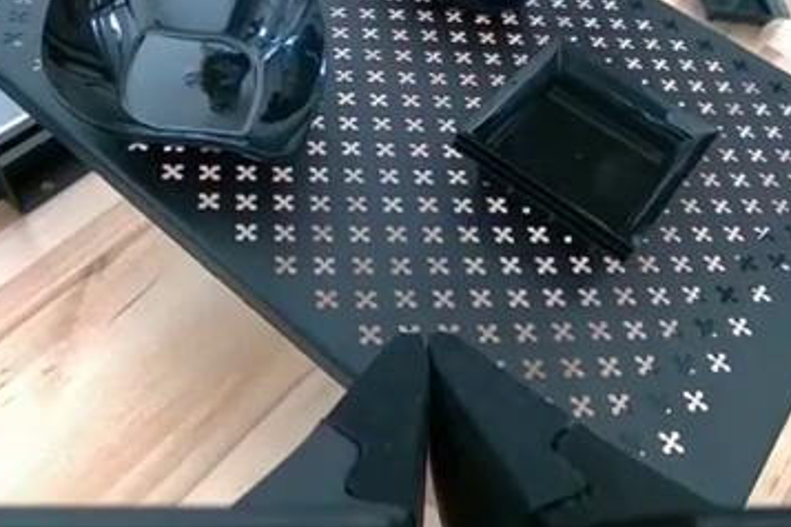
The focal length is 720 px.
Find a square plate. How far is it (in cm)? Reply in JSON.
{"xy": [579, 140], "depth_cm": 23.3}
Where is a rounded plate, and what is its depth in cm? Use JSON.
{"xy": [185, 38], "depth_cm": 24.4}
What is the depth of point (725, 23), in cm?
51.9
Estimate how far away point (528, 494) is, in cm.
6.0
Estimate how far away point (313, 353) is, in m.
0.198
